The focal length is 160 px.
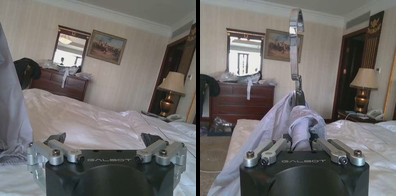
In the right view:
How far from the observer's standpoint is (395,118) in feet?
7.541

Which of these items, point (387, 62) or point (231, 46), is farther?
point (231, 46)

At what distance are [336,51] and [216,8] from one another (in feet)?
8.868

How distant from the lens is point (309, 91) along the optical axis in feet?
12.721

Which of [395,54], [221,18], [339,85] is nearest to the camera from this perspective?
[395,54]

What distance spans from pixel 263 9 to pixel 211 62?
151.2 centimetres

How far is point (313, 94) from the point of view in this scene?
3918mm

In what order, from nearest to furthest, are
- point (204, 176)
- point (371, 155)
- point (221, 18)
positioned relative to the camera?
point (371, 155) → point (204, 176) → point (221, 18)

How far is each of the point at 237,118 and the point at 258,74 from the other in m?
0.927

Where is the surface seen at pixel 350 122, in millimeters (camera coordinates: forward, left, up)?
(1783, -572, -266)

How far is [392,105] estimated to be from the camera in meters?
2.441

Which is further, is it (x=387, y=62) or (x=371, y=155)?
(x=387, y=62)

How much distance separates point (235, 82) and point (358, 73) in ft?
7.155

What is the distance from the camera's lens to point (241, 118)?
302.6 centimetres

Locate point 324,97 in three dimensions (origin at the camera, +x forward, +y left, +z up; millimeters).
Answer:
(4019, -647, 5)

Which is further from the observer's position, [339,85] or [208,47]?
[339,85]

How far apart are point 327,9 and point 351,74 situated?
1527 millimetres

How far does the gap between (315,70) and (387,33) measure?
162.3cm

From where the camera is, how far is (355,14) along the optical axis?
3377mm

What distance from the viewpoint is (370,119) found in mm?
2322

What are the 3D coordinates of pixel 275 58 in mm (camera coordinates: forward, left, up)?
(3503, 496, 869)

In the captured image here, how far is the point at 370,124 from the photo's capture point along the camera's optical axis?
1.836 m

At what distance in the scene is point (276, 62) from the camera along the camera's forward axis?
139.24 inches
